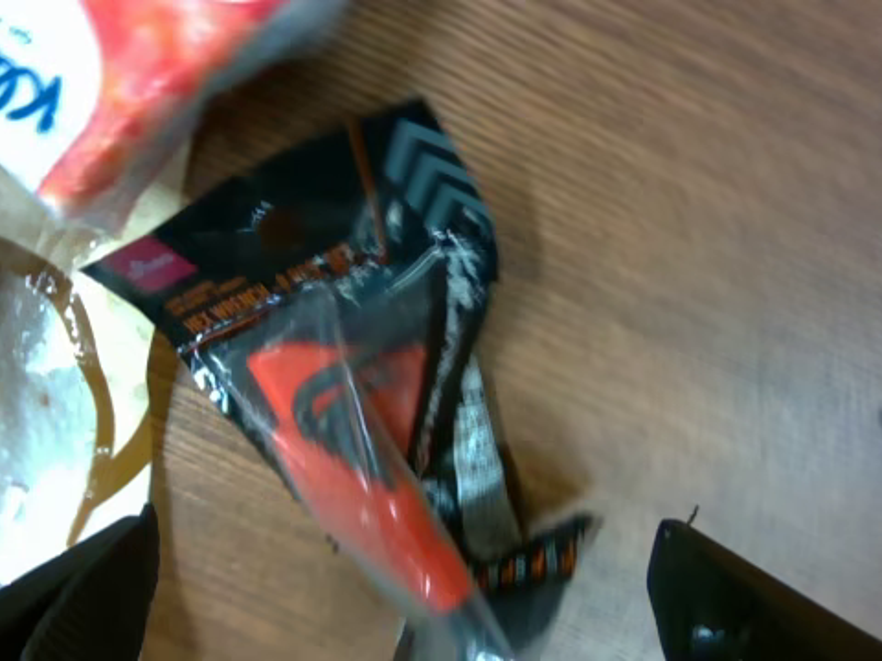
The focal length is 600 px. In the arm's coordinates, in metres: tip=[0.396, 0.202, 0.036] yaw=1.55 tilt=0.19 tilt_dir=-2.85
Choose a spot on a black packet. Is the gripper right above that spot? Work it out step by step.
Black packet: pixel (335, 349)
Going straight down, the gripper lands at: (407, 493)
Error right in the picture ≈ -0.014 m
Error up in the picture ≈ 0.026 m
Picture right, in the arm's axes = (cos(yaw), sin(yaw)) = (cos(1.55), sin(1.55)) = (0.021, 1.000)
Picture up, in the arm's axes = (-sin(yaw), cos(yaw)) = (-1.000, 0.021)
Move = error right × picture right + error up × picture up = -0.014 × (0.021, 1.000) + 0.026 × (-1.000, 0.021) = (-0.026, -0.013) m
Target = tip + move = (0.396, 0.202) + (-0.026, -0.013) = (0.370, 0.189) m
Distance to move = √((-0.026)² + (-0.013)²) = 0.029 m
Lined up (within 0.02 m)? 0.029 ≥ 0.02, so no
